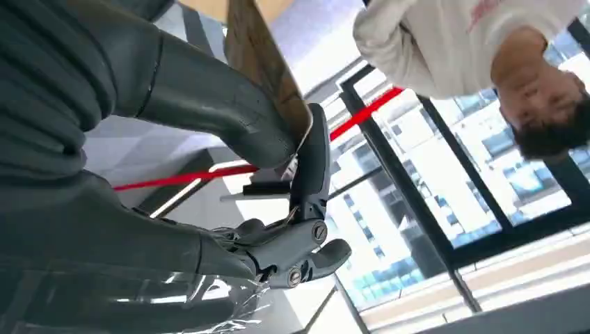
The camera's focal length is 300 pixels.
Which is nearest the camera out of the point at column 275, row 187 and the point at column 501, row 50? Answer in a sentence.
Comparing how far the point at column 275, row 187 and the point at column 501, row 50 are from the camera, the nearer is the point at column 501, row 50.
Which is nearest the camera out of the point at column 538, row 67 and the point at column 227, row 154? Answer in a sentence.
Comparing how far the point at column 538, row 67 and the point at column 227, row 154 are from the camera, the nearer is the point at column 538, row 67.
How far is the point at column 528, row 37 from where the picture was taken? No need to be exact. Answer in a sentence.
Looking through the camera, the point at column 528, row 37 is about 789 millimetres away.
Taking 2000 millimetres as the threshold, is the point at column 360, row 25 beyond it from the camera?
Nope.
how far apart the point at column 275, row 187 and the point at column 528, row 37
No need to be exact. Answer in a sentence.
Between the point at column 275, row 187 and the point at column 528, row 37, the distance is 887 millimetres.
